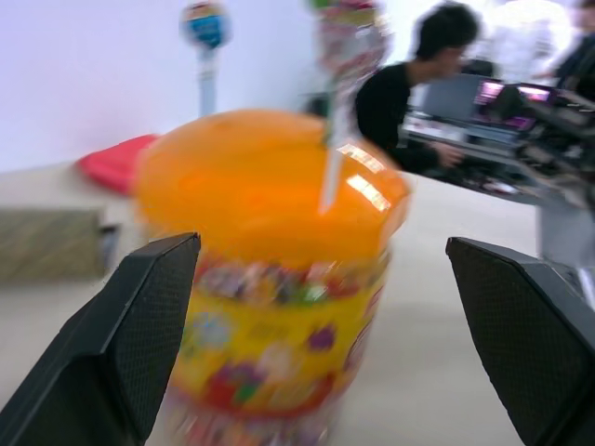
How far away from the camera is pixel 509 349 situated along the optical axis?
0.240 ft

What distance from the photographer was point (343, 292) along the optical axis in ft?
0.457

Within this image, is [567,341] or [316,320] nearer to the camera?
[567,341]

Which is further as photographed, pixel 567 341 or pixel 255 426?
pixel 255 426

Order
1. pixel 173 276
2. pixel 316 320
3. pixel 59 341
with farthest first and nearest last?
pixel 316 320, pixel 173 276, pixel 59 341

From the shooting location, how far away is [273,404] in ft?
0.521

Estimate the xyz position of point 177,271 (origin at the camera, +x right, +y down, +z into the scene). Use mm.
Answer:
(-28, 11, 84)

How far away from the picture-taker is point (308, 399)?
0.533 ft

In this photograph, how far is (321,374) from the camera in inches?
6.21

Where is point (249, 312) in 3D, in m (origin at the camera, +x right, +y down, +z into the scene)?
(-0.018, 0.033, 0.136)

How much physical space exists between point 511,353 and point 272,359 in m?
0.095

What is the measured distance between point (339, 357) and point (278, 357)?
3.0 cm

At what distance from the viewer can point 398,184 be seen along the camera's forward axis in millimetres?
159

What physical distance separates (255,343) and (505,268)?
0.320 feet

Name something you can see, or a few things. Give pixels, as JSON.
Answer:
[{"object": "person", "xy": [409, 88]}]

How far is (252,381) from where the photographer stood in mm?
151

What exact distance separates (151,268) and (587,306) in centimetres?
7.9

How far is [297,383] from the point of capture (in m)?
0.154
